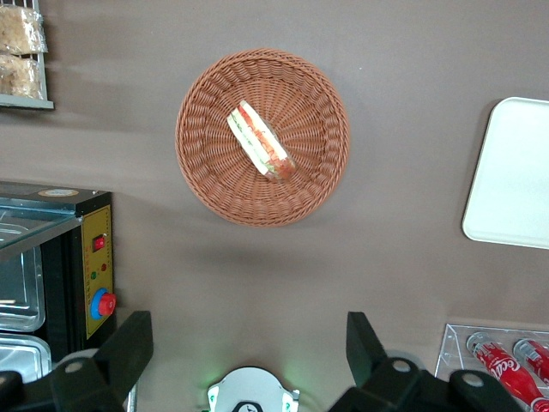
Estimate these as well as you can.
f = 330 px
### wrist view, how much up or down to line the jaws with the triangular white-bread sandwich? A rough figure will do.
Up 98 mm.

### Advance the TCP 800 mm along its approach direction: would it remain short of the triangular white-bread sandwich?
No.

